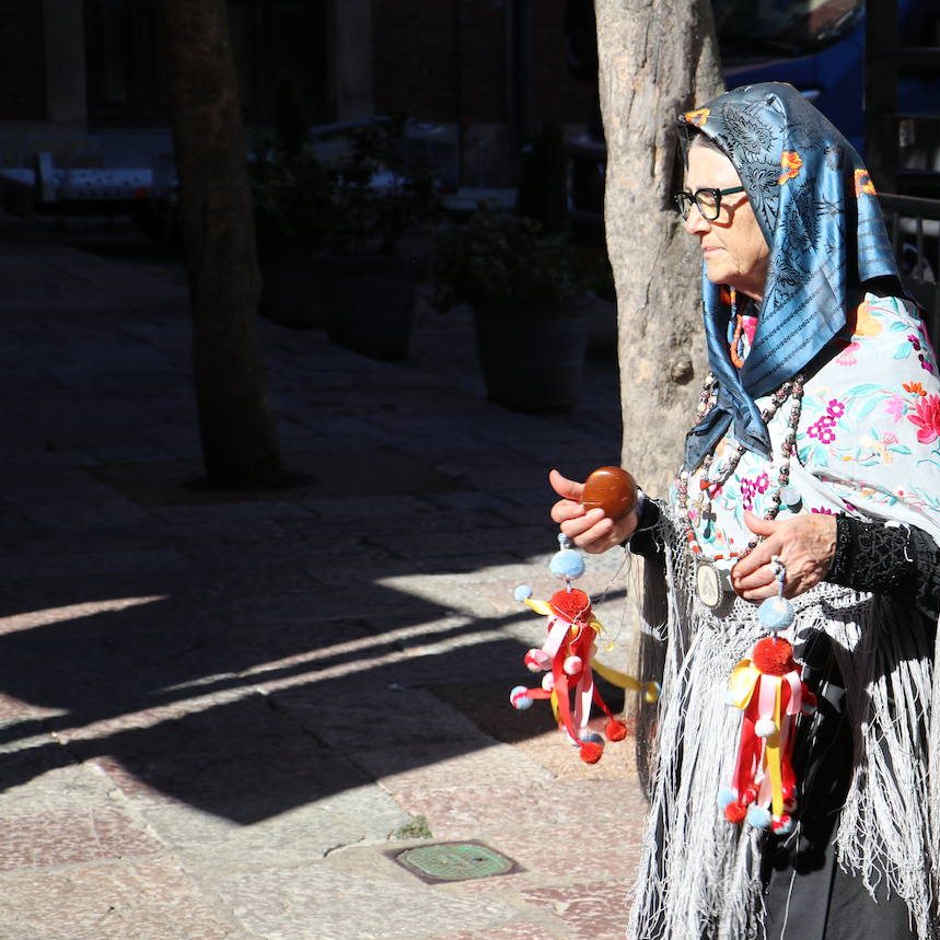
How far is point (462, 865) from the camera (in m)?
8.379
